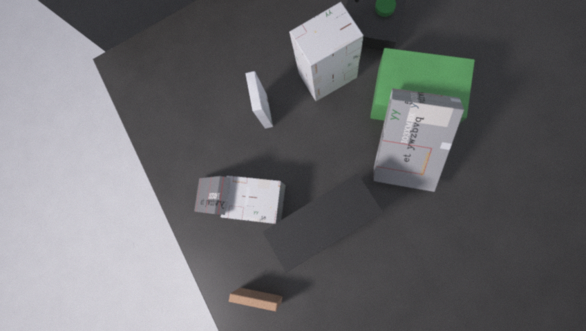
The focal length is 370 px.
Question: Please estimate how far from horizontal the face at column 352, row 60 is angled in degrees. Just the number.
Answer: 90

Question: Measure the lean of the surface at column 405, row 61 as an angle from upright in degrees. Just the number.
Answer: 90

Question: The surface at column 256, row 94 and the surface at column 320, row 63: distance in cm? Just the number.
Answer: 9.6

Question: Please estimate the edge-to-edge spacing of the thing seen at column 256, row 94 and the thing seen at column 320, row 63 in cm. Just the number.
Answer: 6.1

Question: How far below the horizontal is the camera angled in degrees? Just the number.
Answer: 79

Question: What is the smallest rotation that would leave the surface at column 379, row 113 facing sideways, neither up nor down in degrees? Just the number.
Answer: 0

